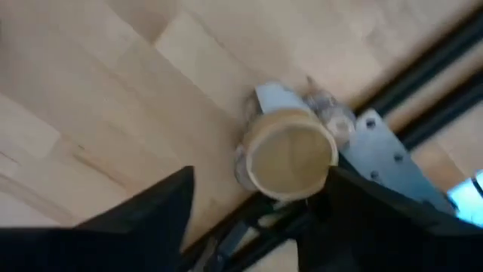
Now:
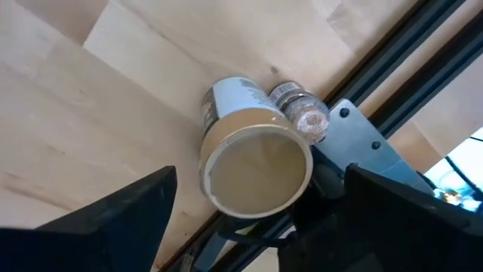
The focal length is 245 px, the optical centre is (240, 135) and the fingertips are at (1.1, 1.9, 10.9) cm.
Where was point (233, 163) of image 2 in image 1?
[273, 148]
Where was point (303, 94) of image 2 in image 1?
[333, 102]
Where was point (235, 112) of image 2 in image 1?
[275, 108]
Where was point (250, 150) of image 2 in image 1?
[285, 142]
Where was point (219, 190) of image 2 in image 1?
[258, 171]
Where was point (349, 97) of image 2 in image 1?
[377, 110]
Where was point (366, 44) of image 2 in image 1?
[396, 65]
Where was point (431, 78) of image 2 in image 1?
[460, 101]
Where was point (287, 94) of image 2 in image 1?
[320, 101]
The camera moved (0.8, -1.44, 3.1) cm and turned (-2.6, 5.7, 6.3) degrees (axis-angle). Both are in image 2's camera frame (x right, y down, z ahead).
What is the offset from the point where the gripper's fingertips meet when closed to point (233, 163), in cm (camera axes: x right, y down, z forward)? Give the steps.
Match in image 1: (273, 148)
Lens distortion: small
Corrected for the turn = (273, 148) rotated by (2.6, -5.7, -6.3) degrees = (249, 134)
Disparity in y = 134 − 163 = -29 px
Pixels from centre = 134 − 135 = -1 px
Depth = (focal length × move down − pixels from centre × move ahead) / disparity = (245 × (-1.44) − (-1) × 3.1) / (-29) = (-352.8 − (-3.1)) / (-29) = -349.7 / (-29) = 12.1 cm
Right of the camera = (x − centre x) × depth / focal length = (233 − 240) × 12.1 / 245 = -0.3 cm
Down from the camera = (y − centre y) × depth / focal length = (163 − 135) × 12.1 / 245 = 1.4 cm
From the fingertips = (right, down, depth) − fingertips = (-0.3, 1.4, 12.1) − (1.1, 1.9, 10.9) = (-1.4, -0.5, 1.2) cm
Between the fingers? maybe
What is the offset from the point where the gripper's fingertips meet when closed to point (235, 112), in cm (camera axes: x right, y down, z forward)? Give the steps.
Match in image 1: (275, 108)
Lens distortion: small
Corrected for the turn = (275, 108) rotated by (2.6, -5.7, -6.3) degrees = (247, 95)
Disparity in y = 95 − 112 = -17 px
Pixels from centre = 95 − 135 = -40 px
Depth = (focal length × move down − pixels from centre × move ahead) / disparity = (245 × (-1.44) − (-40) × 3.1) / (-17) = (-352.8 − (-124)) / (-17) = -228.8 / (-17) = 13.5 cm
Right of the camera = (x − centre x) × depth / focal length = (235 − 240) × 13.5 / 245 = -0.3 cm
Down from the camera = (y − centre y) × depth / focal length = (112 − 135) × 13.5 / 245 = -1.3 cm
From the fingertips = (right, down, depth) − fingertips = (-0.3, -1.3, 13.5) − (1.1, 1.9, 10.9) = (-1.4, -3.2, 2.6) cm
Between the fingers? no
